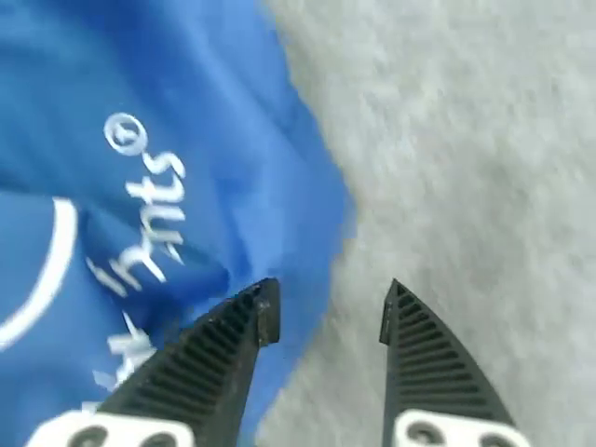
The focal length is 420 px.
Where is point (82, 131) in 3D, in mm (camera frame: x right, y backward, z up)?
(-72, -136, 30)

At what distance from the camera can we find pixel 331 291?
6.37 inches

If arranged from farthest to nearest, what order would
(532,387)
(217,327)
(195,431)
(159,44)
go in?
(532,387), (159,44), (217,327), (195,431)

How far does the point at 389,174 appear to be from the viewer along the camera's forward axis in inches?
6.20

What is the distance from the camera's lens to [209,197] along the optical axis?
0.474 ft

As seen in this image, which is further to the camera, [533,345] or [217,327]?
[533,345]

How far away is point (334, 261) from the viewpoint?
0.523 feet

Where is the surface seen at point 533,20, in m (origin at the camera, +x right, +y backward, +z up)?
(0.084, -0.156, 0.076)

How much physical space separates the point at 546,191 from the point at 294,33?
0.377ft

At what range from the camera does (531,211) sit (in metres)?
0.17

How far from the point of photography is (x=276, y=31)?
0.14 metres

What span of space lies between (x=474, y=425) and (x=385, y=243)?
0.09 m

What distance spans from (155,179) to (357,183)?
71 mm

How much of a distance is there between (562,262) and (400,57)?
0.351ft

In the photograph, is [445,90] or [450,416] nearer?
[450,416]

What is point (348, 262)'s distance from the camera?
161mm

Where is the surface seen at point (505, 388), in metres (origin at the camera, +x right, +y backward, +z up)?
(0.084, -0.180, -0.070)

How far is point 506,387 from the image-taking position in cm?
18.0

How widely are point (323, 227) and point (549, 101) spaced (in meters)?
0.10

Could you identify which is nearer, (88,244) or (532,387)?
(88,244)

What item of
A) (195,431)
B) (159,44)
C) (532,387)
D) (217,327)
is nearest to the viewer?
(195,431)

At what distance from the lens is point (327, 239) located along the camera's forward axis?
150 mm
